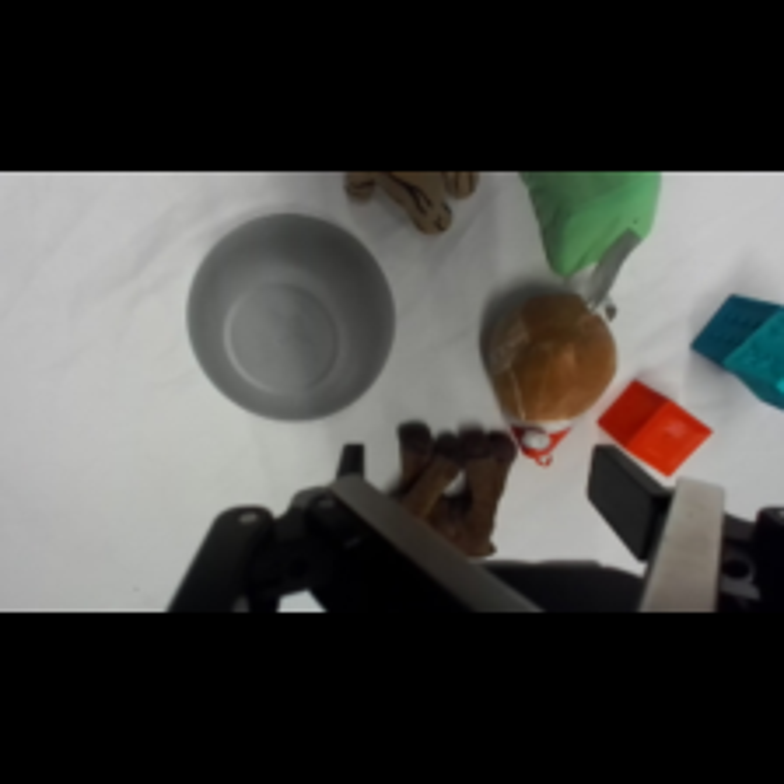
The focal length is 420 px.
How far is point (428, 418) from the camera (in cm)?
40.3
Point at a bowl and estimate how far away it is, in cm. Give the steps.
Position in the image: (292, 316)
Opposite edges: (190, 316), (393, 316)
Apparent span = 393 − 190 = 203 px
True span ≈ 15.2 cm
Depth = focal length × true span ÷ apparent span = 420 × 15.2 ÷ 203 = 31.4 cm
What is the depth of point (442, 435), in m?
0.411
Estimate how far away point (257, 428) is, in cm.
39.8
